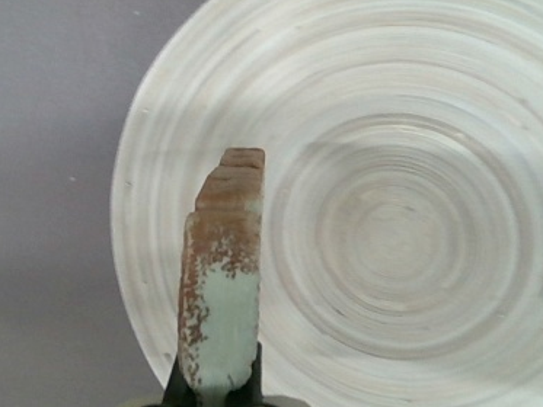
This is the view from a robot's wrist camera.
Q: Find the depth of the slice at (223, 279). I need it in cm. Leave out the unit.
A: 13.3
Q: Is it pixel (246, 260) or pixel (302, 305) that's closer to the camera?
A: pixel (246, 260)
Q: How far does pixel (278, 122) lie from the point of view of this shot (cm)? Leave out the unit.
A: 29.7
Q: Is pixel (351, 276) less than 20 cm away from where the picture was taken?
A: no
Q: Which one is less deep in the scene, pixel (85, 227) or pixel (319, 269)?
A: pixel (319, 269)
